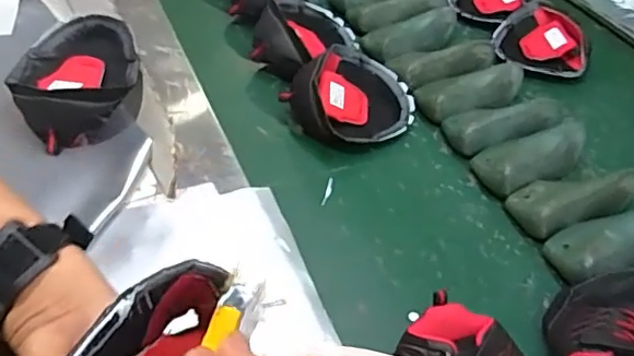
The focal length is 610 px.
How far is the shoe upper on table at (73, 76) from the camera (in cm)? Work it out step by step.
Edge pixels: (14, 104), (134, 43)
Real span ≈ 16.8 cm
Span in the image = √((134 − 14)² + (104 − 43)²) = 135 px
Depth = focal length × real span / span in the image = 610 × 16.8 / 135 = 75.9 cm
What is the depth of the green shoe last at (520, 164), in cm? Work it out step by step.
Edge pixels: (476, 179), (586, 138)
Real span ≈ 15.9 cm
Span in the image = √((586 − 476)² + (179 − 138)²) = 117 px
Depth = focal length × real span / span in the image = 610 × 15.9 / 117 = 82.9 cm
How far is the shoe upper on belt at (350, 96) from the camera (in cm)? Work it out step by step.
Edge pixels: (285, 96), (410, 96)
Real span ≈ 17.6 cm
Span in the image = 410 − 285 = 125 px
Depth = focal length × real span / span in the image = 610 × 17.6 / 125 = 85.9 cm
